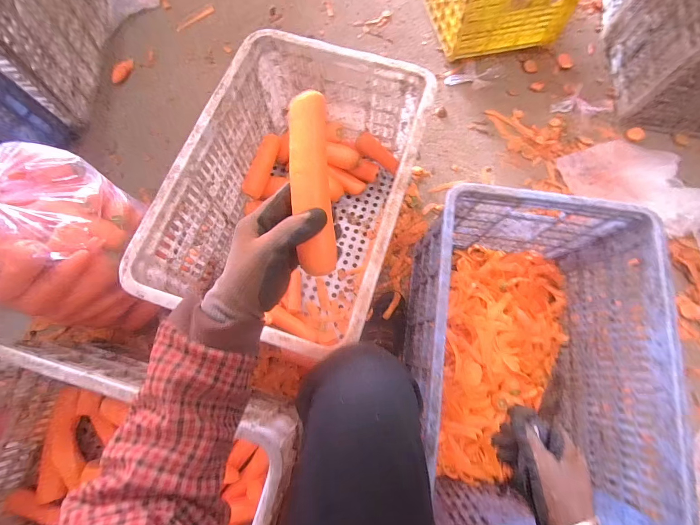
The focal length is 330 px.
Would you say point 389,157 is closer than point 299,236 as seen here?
No

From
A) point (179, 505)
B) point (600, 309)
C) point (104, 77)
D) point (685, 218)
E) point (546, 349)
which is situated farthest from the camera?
point (104, 77)

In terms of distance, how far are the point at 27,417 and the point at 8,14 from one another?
749 millimetres

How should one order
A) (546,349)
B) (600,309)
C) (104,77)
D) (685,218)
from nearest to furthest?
1. (600,309)
2. (546,349)
3. (685,218)
4. (104,77)

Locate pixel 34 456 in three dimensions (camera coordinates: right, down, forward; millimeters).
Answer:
(-603, 371, 623)

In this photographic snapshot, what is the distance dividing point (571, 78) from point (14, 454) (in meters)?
1.529

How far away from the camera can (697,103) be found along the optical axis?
2.541ft

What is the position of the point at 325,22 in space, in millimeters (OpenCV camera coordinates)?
(-72, -710, 964)

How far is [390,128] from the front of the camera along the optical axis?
71.5cm

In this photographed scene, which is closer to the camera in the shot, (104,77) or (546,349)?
(546,349)

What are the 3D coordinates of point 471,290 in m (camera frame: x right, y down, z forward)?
(0.260, 0.060, 0.696)

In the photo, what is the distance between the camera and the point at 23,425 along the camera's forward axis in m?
0.582

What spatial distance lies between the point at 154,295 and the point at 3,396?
1.103 feet

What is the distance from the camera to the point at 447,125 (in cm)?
87.3

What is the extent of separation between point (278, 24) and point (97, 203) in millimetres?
776

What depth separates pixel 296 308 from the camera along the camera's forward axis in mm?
696

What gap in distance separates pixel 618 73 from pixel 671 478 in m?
0.962

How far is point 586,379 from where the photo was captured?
0.602 metres

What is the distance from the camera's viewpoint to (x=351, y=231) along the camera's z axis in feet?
2.500

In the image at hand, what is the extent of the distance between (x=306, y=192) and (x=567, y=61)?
1026mm

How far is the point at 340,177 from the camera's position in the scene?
746 mm

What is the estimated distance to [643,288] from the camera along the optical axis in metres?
0.518

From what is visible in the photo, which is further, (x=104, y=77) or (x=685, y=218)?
(x=104, y=77)
